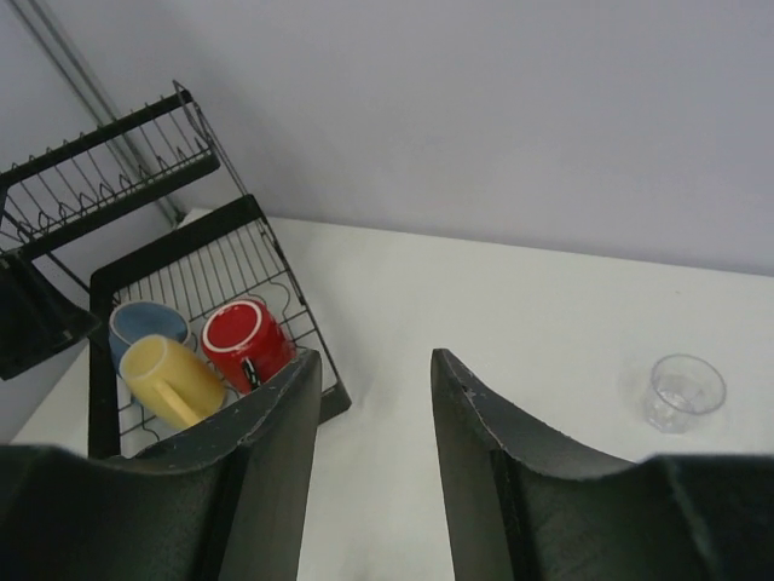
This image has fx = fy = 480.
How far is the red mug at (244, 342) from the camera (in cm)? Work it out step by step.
True size ≈ 7.9 cm
Edges: (217, 366), (273, 318)
Apparent size = √((273 - 217)² + (366 - 318)²) = 74 px
Depth = focal length × true size / apparent size = 480 × 7.9 / 74 = 51.2 cm
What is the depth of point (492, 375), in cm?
56.8
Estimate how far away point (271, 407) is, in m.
0.10
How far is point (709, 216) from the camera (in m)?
0.55
